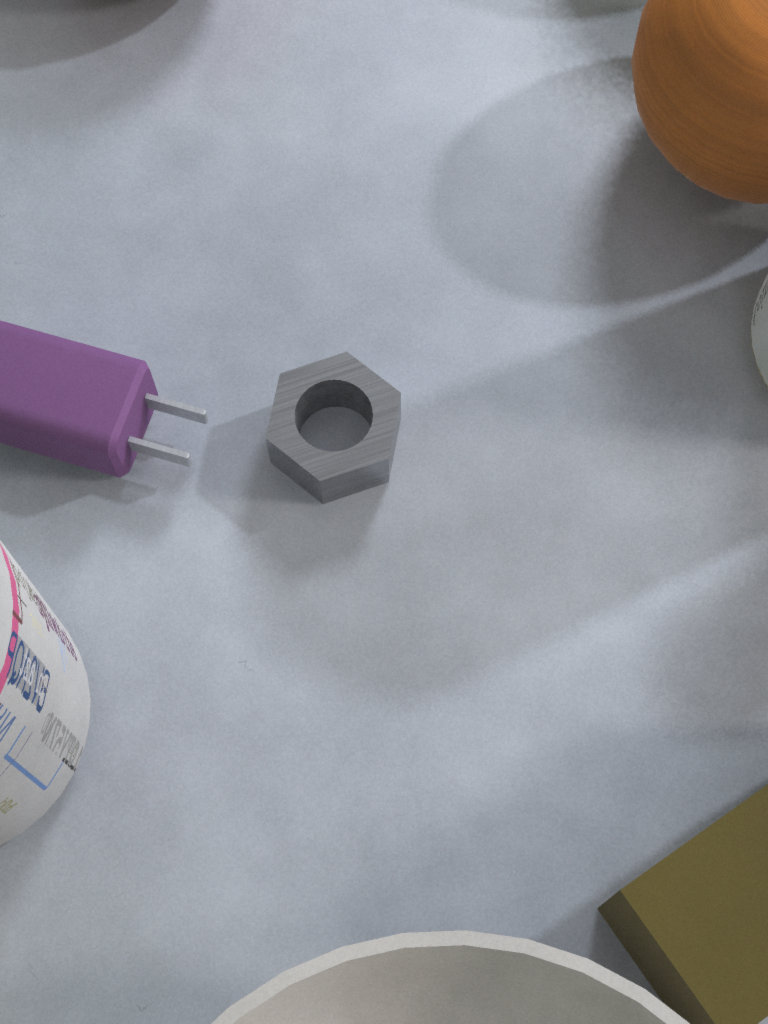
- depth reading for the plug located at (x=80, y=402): 15.1 in.
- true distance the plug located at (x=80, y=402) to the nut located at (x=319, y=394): 2.4 in.
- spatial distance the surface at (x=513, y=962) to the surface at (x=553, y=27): 10.8 in.
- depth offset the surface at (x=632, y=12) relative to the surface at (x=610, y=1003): 5.3 in.
